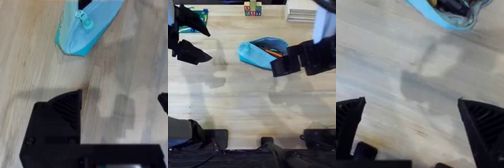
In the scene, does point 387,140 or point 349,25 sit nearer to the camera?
point 349,25

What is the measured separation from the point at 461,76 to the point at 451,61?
0.110 ft

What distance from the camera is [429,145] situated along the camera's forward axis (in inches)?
16.76

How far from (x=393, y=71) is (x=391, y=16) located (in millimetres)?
103

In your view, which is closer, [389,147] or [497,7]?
[497,7]

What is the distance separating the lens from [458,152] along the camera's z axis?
421 mm

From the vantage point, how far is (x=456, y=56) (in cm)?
38.3

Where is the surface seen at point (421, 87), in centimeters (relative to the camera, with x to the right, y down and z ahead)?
(0.3, 0.7, 40.2)

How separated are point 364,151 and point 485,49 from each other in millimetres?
312

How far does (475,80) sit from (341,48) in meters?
0.265

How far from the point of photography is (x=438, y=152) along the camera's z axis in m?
0.426

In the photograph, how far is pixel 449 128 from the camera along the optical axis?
1.355 ft

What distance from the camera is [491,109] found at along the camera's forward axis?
6.13 inches

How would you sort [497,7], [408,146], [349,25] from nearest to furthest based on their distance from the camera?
1. [497,7]
2. [349,25]
3. [408,146]

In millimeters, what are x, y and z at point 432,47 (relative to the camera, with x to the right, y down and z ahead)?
(23, -67, 384)

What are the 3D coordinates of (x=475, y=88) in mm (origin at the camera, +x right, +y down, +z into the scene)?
(102, 8, 391)

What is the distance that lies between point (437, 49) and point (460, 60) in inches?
1.82

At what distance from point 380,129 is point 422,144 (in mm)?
91

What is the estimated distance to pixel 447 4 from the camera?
33.8 cm

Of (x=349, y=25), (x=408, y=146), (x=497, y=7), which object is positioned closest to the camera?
(x=497, y=7)

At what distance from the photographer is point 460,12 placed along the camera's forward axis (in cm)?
33.4

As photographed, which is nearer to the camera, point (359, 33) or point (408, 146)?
point (359, 33)

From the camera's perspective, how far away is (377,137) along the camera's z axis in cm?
43.7
